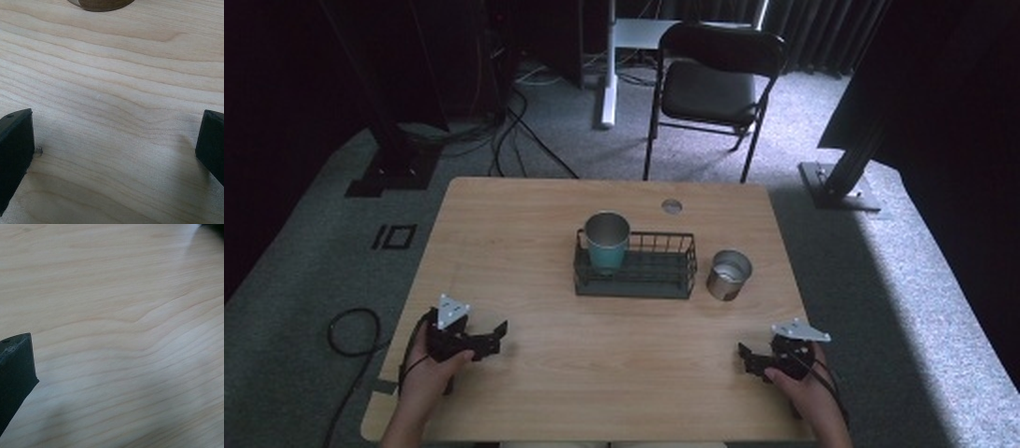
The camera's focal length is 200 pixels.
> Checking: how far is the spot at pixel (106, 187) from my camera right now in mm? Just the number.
94
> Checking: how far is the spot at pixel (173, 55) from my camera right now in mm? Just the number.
133
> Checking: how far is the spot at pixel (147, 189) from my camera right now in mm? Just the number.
95
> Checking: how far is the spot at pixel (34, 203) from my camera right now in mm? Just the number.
88
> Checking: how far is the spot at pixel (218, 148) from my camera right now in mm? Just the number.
80
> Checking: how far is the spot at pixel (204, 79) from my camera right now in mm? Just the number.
126
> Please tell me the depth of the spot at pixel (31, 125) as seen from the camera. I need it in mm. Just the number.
84
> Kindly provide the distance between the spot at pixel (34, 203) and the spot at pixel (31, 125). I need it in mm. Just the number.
36
